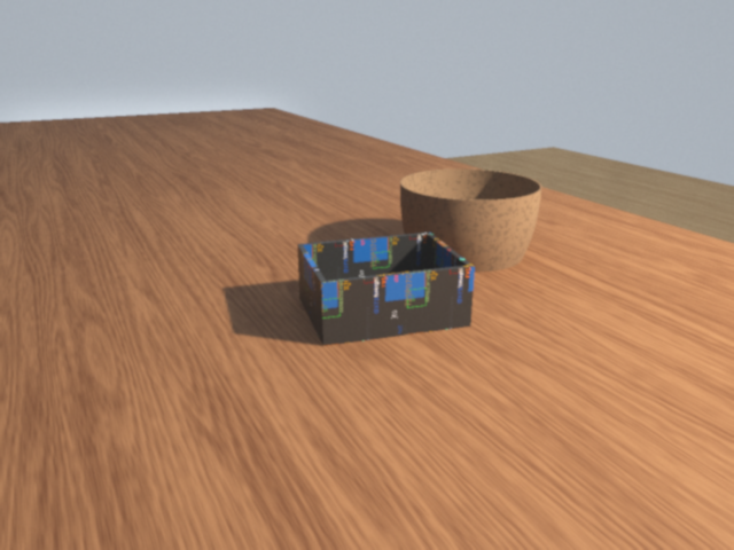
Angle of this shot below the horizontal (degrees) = 21
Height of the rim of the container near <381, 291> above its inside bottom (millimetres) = 40
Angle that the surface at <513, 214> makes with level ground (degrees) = 88
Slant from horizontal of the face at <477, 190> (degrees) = 86
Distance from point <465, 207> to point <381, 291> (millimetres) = 135
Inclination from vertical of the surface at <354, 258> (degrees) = 0
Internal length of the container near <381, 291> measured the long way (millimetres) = 96
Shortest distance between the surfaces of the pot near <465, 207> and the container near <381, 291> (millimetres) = 29
